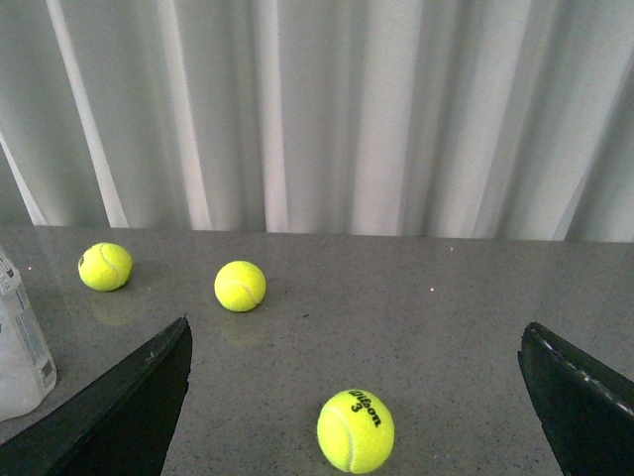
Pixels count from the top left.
**Question:** left or right to line up w/ the can @ column 20, row 358?
**Answer:** Left

**Question:** how far ahead of the gripper tips is the can @ column 20, row 358 along its axis
In cm, please.
**Answer:** 18.9 cm

